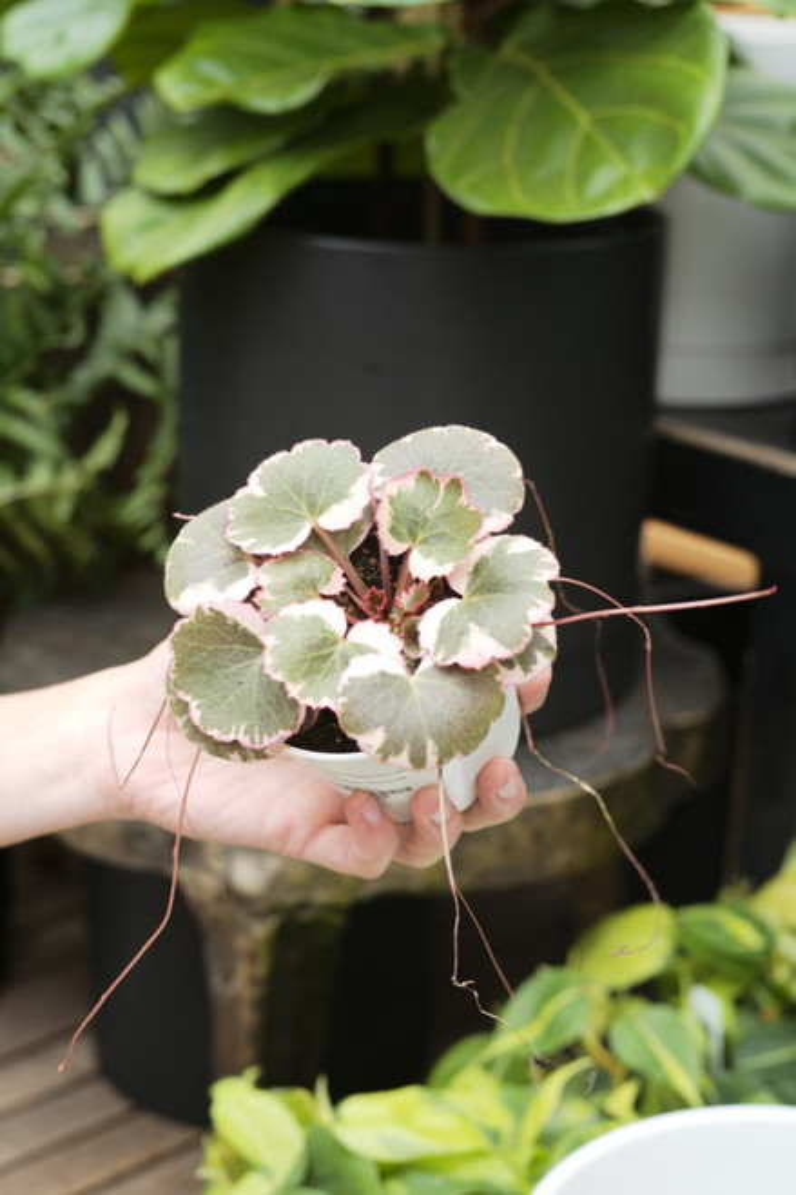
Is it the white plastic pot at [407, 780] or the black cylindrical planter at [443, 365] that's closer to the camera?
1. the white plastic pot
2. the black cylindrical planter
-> 1
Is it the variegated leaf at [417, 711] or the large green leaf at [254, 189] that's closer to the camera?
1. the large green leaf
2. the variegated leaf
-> 2
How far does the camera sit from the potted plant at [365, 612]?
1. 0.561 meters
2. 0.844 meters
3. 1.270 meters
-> 2
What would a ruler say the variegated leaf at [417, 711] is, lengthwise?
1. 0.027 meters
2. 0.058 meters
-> 2
